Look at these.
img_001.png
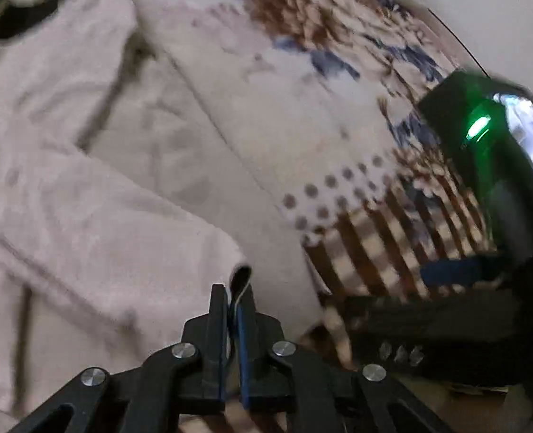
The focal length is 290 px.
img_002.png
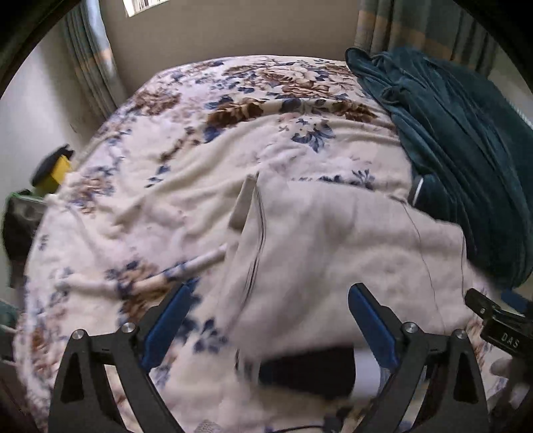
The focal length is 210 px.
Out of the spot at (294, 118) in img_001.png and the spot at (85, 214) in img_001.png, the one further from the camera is the spot at (294, 118) in img_001.png.
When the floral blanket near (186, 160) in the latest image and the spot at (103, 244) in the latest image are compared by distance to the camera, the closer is the spot at (103, 244) in the latest image.
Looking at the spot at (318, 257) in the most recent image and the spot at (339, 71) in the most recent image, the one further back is the spot at (339, 71) in the most recent image.
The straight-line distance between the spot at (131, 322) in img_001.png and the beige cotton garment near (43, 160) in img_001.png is 5.0 inches.
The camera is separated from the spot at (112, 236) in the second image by 11.9 inches.
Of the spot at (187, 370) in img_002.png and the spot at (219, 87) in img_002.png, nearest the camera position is the spot at (187, 370) in img_002.png.
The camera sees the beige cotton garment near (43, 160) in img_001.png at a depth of 5.9 inches.
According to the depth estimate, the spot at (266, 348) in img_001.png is 3.2 inches from the camera.
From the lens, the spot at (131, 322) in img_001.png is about 4.9 inches away.
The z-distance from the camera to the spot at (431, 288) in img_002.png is 6.3 inches.
